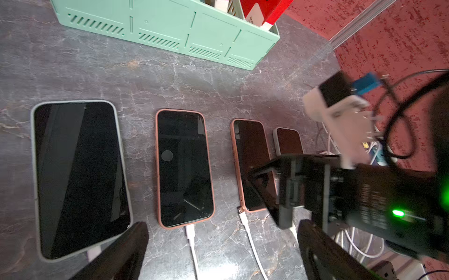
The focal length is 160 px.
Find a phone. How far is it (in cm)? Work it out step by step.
Position in the image: (81, 194)
Endpoints: (77, 100), (85, 249)
Span in the image = sqrt((85 - 77)^2 + (249 - 100)^2) = 149 px
Physical span: about 15.0 cm
Depth = focal length * physical span / span in the image = 160 * 15.0 / 149 = 16.1 cm
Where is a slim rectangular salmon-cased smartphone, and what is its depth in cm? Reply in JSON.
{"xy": [250, 145], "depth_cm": 28.7}
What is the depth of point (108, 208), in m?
0.168
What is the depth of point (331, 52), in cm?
64.6
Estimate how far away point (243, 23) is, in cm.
25.5
